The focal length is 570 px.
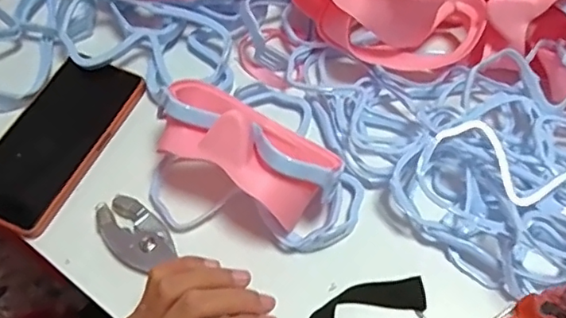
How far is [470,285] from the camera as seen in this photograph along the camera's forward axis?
0.42m

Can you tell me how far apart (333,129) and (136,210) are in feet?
0.56

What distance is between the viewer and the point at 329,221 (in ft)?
1.43

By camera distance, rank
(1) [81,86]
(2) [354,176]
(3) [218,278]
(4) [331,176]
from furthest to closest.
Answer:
(1) [81,86] → (2) [354,176] → (4) [331,176] → (3) [218,278]

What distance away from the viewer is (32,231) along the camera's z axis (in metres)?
0.43

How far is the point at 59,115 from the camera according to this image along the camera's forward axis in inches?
19.81

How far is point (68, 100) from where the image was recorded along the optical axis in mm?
506

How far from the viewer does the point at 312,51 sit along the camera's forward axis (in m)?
0.52

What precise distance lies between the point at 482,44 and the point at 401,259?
200mm

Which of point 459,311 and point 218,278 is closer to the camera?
point 218,278

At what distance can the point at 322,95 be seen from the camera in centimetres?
48.9

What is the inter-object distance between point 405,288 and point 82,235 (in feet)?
0.86

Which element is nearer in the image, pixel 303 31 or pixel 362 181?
pixel 362 181

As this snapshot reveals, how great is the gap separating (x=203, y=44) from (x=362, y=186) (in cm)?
21.6

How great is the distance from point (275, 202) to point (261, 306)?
0.284 feet

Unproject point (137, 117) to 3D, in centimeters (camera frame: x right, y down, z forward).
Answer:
(-12.8, -3.7, 50.5)

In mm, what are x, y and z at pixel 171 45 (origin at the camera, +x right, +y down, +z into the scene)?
(-105, -107, 538)

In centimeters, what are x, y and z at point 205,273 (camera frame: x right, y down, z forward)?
(-4.7, 7.0, 34.7)

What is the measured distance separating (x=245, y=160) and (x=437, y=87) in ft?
0.66

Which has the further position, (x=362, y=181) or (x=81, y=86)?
(x=81, y=86)

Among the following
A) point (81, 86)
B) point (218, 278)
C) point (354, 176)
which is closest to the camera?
point (218, 278)

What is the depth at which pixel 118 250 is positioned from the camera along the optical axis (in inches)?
16.52

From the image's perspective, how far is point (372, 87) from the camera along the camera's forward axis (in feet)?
1.64
